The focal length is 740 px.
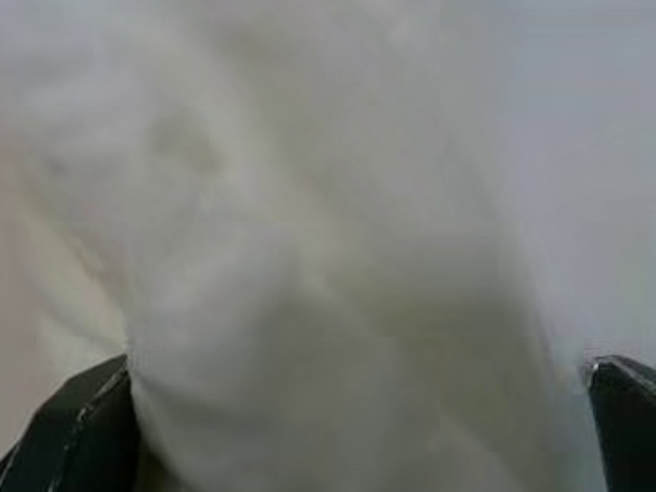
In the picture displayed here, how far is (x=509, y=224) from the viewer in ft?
0.334

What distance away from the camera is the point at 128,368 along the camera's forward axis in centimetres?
8.0

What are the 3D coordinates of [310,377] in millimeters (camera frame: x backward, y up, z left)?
(-81, -14, 2)

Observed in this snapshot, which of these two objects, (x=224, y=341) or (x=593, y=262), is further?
(x=593, y=262)

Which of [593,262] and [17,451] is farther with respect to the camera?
[593,262]

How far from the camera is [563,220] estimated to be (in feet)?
0.355

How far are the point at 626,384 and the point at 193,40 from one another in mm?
72

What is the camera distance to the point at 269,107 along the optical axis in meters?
0.100

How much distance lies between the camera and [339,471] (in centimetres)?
7.8

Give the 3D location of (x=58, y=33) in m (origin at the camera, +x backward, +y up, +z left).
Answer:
(-0.099, 0.028, 0.035)

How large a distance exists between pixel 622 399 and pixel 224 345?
5.0 cm

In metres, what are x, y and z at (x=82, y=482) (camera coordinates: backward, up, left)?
(-0.077, -0.025, 0.026)

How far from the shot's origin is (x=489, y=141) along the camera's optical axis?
107 millimetres

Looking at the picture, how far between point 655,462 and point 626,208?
0.139 ft

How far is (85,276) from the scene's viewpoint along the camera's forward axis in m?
0.096

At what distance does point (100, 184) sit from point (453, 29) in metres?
0.057

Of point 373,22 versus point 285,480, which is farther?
point 373,22

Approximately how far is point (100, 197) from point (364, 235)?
0.033 metres

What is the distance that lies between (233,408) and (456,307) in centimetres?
3.3

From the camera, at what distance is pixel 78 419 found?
0.078 meters

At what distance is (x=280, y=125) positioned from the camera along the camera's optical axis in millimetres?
100
